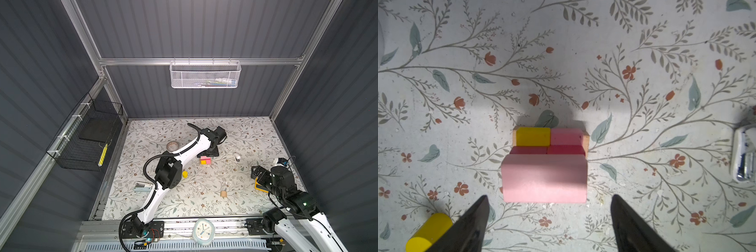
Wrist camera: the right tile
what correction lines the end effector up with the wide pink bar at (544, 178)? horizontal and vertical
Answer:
3 millimeters left and 6 millimeters up to line up with the wide pink bar at (544, 178).
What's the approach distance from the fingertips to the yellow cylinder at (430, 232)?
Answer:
Still 33 millimeters.
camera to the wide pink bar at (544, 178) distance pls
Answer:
Depth: 105 millimeters.
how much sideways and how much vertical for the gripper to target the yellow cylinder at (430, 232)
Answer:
Just 127 millimeters left and 87 millimeters down.
